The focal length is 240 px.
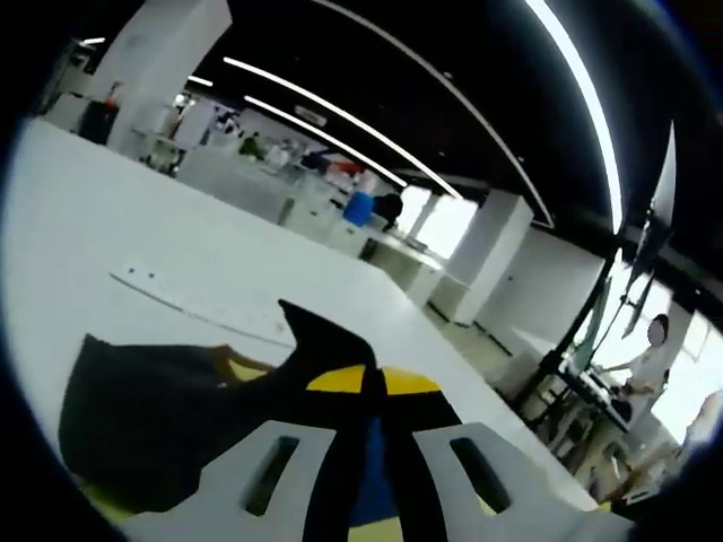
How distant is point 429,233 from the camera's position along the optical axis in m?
5.567

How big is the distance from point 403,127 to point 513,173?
2229 millimetres

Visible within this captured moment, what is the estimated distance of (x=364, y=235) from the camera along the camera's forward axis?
2413mm

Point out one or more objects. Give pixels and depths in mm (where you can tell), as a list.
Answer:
- person [650,350]
- long white strip [192,300]: 246 mm
- garment [170,418]

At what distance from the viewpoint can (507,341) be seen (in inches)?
152.76

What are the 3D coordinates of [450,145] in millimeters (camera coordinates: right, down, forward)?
(1430, -2180, 3816)

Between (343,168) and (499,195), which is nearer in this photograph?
(499,195)

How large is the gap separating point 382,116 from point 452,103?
178.0 centimetres

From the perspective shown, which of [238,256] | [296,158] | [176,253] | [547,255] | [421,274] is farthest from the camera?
[296,158]

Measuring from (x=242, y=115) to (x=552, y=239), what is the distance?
7.885 m

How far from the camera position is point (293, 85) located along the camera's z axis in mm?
3685

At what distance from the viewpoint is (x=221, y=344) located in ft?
0.724

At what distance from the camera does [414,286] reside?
9.509ft

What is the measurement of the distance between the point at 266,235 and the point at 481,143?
3773mm

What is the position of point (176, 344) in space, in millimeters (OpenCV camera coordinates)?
(-194, 80, 170)

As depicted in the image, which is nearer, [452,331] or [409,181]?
[452,331]

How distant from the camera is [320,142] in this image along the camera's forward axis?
5779 mm

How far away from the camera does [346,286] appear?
634mm
